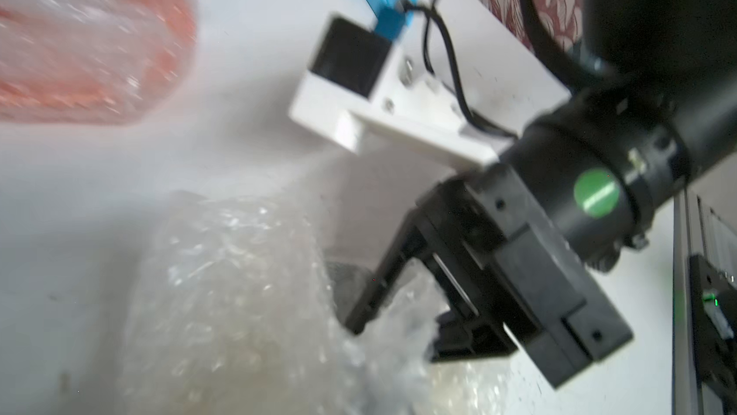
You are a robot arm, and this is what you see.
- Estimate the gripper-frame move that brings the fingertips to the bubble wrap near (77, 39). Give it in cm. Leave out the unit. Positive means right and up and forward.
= [-12.9, +9.3, +8.2]
